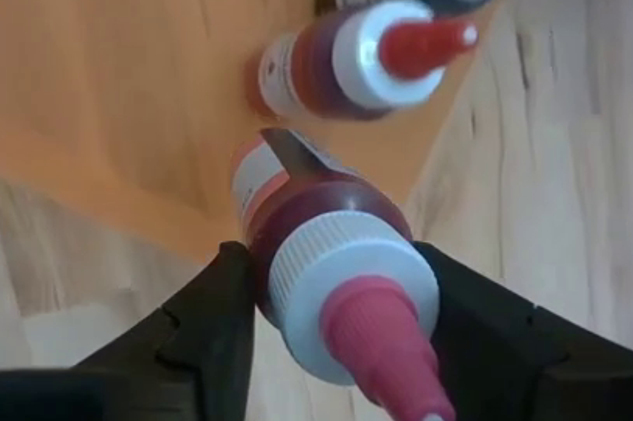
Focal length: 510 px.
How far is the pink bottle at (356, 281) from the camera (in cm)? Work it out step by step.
True span ≈ 2.7 cm
Endpoints: (274, 325), (416, 251)
Apparent span = √((416 - 274)² + (325 - 251)²) = 160 px
Distance from the camera = focal length × true span / apparent span = 510 × 2.7 / 160 = 8.6 cm
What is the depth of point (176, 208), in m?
0.209
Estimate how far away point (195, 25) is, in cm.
20.5
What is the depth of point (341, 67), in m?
0.133
